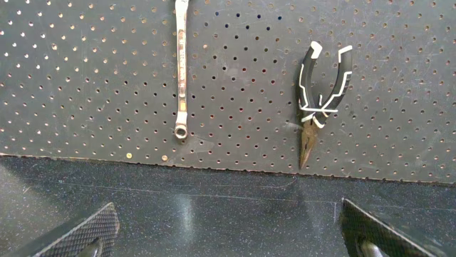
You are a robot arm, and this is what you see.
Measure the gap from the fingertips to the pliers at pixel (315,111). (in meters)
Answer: About 0.222 m
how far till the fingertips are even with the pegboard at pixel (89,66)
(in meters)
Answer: About 0.226 m
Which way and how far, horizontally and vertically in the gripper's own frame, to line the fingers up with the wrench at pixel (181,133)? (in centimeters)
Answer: 7.3 cm left; 7.6 cm down
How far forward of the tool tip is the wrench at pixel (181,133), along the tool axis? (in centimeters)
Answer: About 21.3 cm
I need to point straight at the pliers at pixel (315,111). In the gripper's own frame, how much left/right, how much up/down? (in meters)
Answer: 0.100 m right; 0.032 m down
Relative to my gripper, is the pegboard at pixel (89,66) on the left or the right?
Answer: Left
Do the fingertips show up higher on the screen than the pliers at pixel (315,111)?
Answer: No
